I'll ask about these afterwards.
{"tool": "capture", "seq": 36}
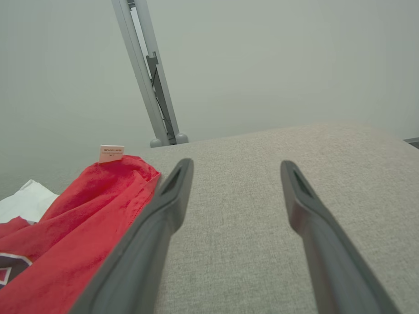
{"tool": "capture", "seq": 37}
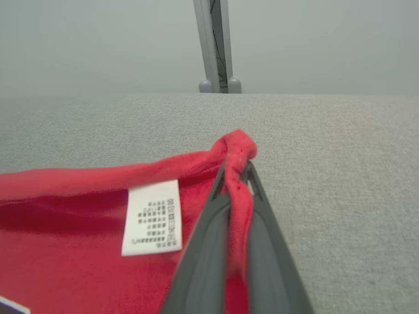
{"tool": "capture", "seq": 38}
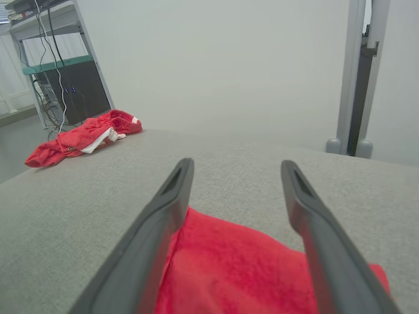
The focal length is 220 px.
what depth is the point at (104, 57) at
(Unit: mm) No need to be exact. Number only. 1030
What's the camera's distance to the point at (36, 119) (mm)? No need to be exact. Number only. 2869
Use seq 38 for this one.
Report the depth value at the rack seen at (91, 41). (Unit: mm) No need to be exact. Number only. 991
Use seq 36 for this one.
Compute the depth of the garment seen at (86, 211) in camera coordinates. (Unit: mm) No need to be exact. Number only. 235
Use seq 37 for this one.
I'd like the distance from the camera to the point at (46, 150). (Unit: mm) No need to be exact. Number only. 259
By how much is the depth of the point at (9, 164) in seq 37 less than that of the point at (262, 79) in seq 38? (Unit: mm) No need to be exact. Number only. 418
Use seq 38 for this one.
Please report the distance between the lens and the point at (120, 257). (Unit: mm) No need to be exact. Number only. 63
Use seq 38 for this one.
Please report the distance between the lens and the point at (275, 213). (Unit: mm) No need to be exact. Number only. 243
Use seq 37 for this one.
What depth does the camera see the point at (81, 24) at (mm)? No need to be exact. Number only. 623
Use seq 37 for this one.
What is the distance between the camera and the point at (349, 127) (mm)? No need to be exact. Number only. 223
